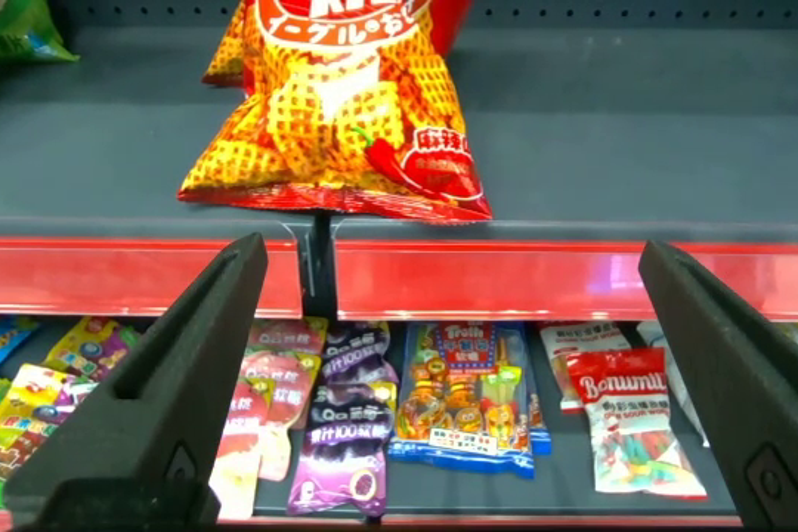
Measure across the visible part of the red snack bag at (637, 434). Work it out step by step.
True size ≈ 17.6 cm
Endpoints: (618, 350), (651, 493)
Size in the image = √((651 - 618)² + (493 - 350)²) = 147 px
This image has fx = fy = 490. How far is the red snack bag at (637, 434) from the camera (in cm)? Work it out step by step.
Distance from the camera = focal length · true size / size in the image = 490 · 17.6 / 147 = 58.7 cm
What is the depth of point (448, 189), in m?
0.22
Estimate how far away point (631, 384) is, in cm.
63.0
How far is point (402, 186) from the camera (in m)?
0.22
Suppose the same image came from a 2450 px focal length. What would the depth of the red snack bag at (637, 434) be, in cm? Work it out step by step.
Distance from the camera = focal length · true size / size in the image = 2450 · 17.6 / 147 = 293.3 cm
